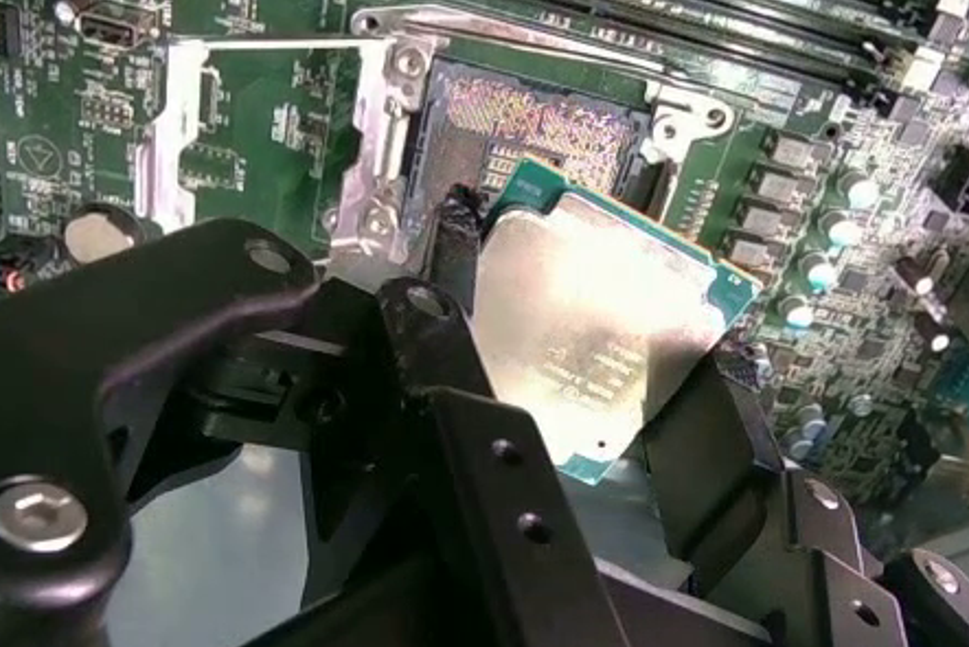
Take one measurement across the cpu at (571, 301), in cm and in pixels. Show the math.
Actual span ≈ 4.0 cm
Edge pixels: (489, 231), (674, 389)
Apparent span = sqrt((674 - 489)^2 + (389 - 231)^2) = 243 px
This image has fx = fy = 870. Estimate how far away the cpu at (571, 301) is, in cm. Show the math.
Depth = focal length * actual span / apparent span = 870 * 4.0 / 243 = 14.3 cm
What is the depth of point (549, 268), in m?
0.136
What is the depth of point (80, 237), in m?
0.251
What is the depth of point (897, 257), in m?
0.257
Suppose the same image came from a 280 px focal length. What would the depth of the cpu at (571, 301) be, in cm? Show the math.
Depth = focal length * actual span / apparent span = 280 * 4.0 / 243 = 4.6 cm
